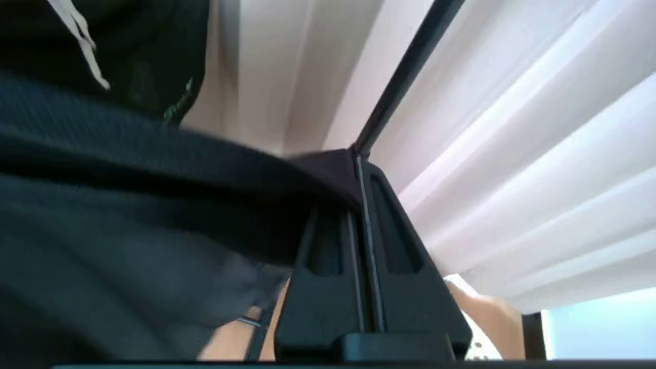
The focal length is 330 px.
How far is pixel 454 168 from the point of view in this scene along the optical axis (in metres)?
0.78

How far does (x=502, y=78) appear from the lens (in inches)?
21.35

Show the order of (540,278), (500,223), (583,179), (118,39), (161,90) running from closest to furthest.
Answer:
(118,39) → (161,90) → (583,179) → (500,223) → (540,278)

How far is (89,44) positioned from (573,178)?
85.4 centimetres

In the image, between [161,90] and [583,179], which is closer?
[161,90]

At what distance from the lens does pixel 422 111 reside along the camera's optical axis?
66.8 cm

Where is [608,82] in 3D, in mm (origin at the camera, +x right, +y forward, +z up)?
(429, 499, 158)

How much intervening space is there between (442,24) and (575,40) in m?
0.36

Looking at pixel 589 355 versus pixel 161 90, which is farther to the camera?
pixel 589 355

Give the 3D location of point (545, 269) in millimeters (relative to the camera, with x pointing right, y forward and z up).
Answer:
(686, 1030, -259)

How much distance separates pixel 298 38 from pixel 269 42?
0.06 meters

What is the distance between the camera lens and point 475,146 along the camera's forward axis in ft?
2.29

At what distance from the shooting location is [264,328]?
3.425 feet

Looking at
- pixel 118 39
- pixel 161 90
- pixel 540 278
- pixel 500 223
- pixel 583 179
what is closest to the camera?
pixel 118 39

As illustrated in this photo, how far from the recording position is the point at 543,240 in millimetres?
901

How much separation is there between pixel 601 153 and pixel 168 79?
0.78m

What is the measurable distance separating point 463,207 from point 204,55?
26.75 inches

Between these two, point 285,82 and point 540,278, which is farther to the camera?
point 540,278

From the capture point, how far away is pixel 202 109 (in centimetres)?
80.5

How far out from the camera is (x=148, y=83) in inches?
19.83

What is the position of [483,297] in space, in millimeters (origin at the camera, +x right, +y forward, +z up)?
(628, 1323, -447)

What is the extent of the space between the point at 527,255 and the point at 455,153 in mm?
512

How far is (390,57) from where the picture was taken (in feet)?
1.81
